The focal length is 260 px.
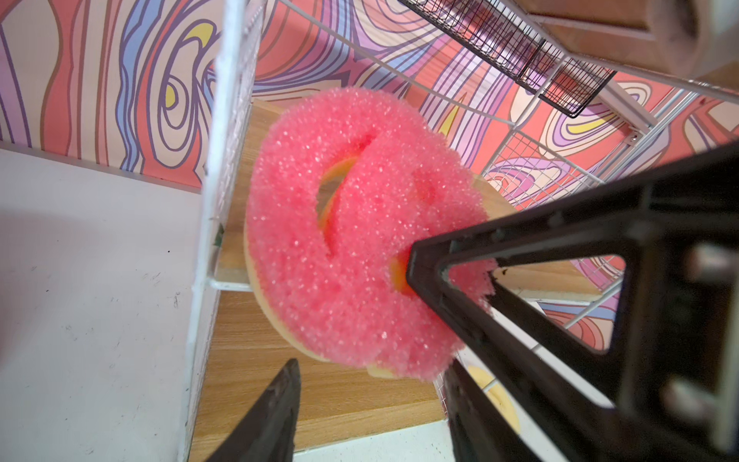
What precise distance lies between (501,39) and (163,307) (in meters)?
0.607

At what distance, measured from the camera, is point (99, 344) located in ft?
0.849

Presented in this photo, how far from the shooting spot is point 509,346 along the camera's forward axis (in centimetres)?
6.4

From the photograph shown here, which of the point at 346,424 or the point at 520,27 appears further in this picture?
the point at 520,27

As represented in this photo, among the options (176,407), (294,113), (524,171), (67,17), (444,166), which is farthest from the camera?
(524,171)

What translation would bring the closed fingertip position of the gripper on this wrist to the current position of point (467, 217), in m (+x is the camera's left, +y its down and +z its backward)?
(-0.043, -0.055, -0.020)

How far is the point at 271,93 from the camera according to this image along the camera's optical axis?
0.434m

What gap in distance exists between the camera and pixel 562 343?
0.336ft

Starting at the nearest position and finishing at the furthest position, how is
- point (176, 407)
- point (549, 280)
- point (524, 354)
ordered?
point (524, 354) → point (549, 280) → point (176, 407)

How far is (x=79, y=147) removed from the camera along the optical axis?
0.417 metres

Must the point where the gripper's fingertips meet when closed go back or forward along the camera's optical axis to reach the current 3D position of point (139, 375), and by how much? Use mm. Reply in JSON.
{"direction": "forward", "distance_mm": 160}

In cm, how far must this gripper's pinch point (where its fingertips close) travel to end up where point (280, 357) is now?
25.9

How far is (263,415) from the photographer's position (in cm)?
6.7

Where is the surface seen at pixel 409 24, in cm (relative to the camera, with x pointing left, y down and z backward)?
(-6.1, -30.8, -42.0)

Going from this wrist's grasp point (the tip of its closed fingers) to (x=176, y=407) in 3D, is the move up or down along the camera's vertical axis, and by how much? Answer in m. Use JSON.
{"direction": "down", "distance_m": 0.112}

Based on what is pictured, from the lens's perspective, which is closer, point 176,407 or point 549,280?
point 549,280

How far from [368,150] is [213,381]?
0.960 feet

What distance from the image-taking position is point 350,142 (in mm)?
92

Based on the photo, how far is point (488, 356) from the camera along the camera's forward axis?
0.222 feet

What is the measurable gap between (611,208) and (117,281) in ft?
1.434

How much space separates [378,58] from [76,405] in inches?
21.06

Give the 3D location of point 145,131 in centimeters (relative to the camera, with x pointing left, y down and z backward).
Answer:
(37.3, -14.8, -42.4)

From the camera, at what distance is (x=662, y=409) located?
4.7cm

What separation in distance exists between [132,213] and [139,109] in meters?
0.158

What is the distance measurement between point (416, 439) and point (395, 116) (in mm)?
365

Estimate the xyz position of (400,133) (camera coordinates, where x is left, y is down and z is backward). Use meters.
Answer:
(-0.011, -0.035, -0.103)
